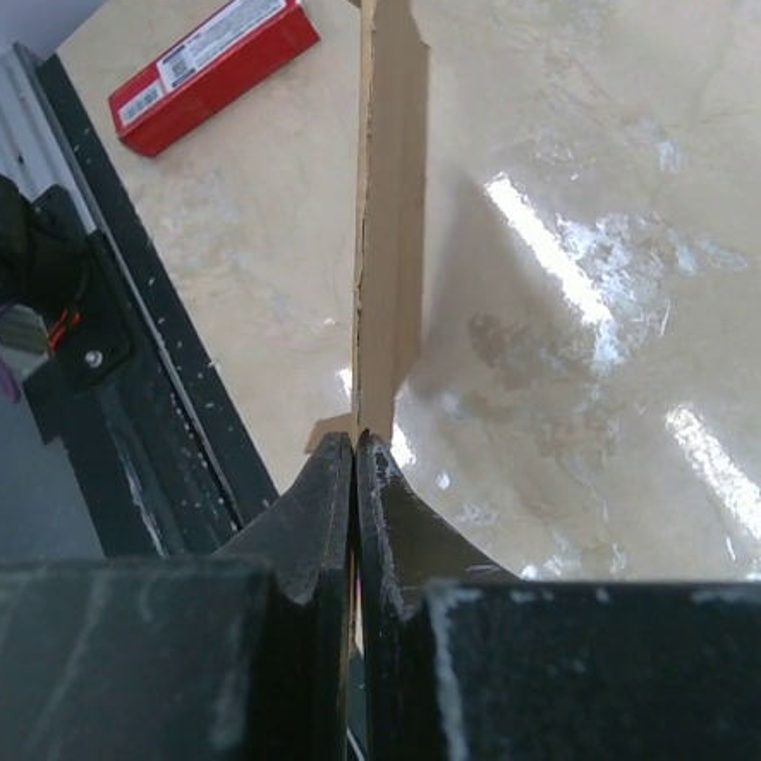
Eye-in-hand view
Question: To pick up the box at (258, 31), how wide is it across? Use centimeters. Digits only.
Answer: 6

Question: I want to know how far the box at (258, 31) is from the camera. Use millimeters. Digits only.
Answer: 527

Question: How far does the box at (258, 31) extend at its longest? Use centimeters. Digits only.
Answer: 18

